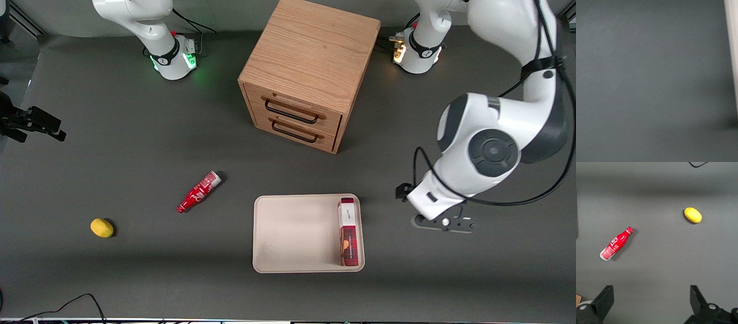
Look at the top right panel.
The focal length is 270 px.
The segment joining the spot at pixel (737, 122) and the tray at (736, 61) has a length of 0.10m.
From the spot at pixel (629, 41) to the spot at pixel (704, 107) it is 0.16m.
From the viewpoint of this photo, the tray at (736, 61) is 0.42m away.
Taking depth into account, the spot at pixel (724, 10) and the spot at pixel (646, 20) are 0.12m apart.
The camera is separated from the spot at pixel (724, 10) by 0.41m.
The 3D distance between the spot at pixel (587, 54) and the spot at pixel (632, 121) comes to 0.13m.
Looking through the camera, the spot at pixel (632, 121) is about 0.44m away.
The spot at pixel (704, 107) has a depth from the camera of 0.43m.
